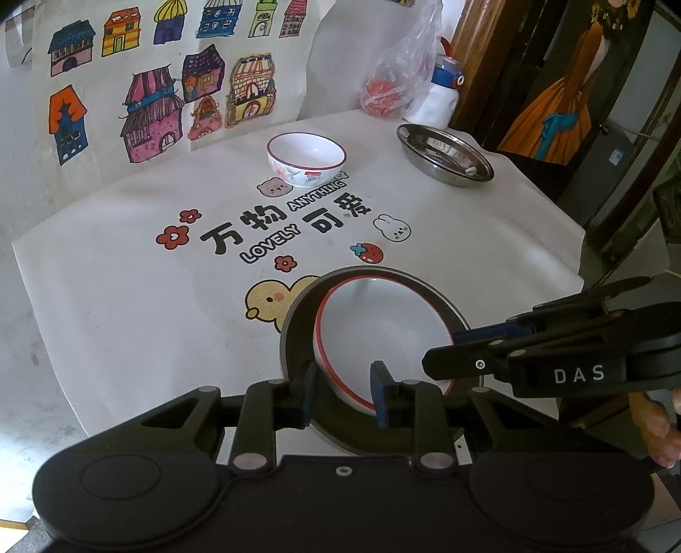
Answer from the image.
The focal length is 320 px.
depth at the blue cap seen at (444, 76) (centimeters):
47.9
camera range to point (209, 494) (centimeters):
4.7
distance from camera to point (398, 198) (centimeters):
37.9
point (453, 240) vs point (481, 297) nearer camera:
point (481, 297)
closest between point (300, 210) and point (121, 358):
point (121, 358)
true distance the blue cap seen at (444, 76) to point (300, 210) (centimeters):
43.1
